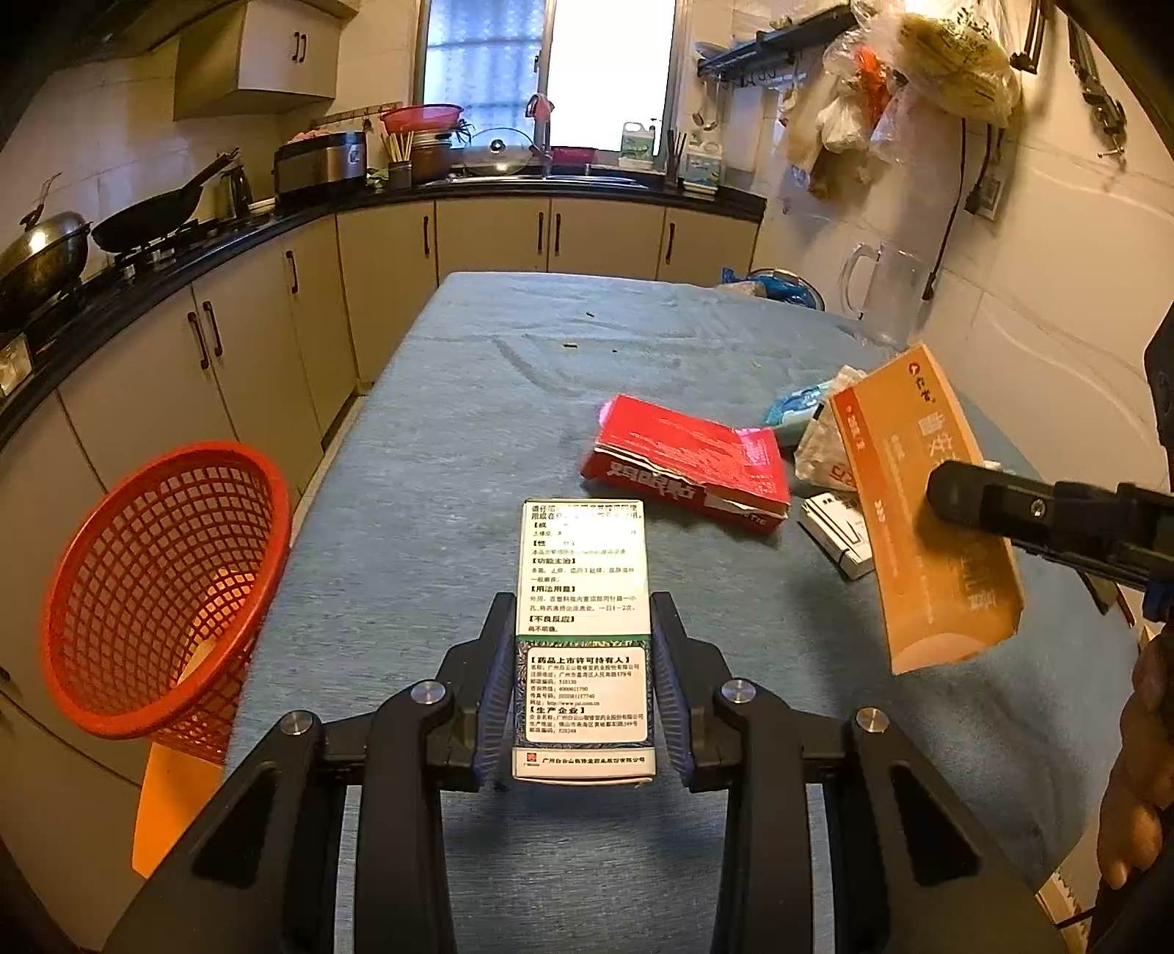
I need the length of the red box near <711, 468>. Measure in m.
0.103 meters

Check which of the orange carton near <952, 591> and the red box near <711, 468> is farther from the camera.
the red box

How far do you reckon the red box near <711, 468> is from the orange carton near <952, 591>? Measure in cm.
13.6 centimeters

